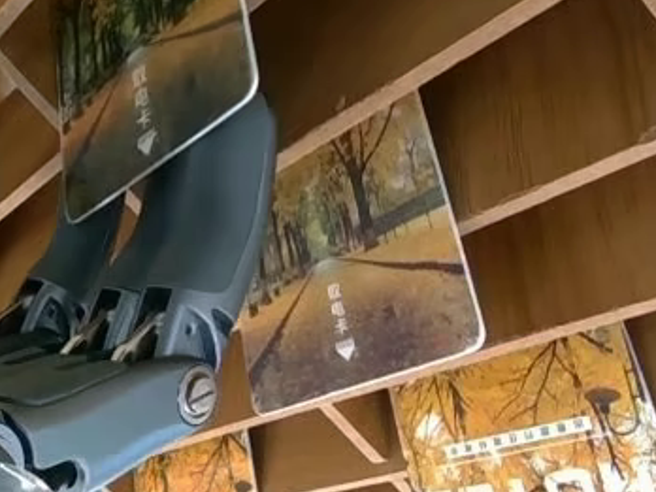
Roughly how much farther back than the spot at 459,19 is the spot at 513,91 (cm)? Around 2.1 centimetres.
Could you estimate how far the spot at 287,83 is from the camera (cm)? Around 15.4 centimetres.
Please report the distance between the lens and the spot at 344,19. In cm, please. Around 15.1 centimetres.
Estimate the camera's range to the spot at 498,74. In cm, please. Around 15.5 centimetres.
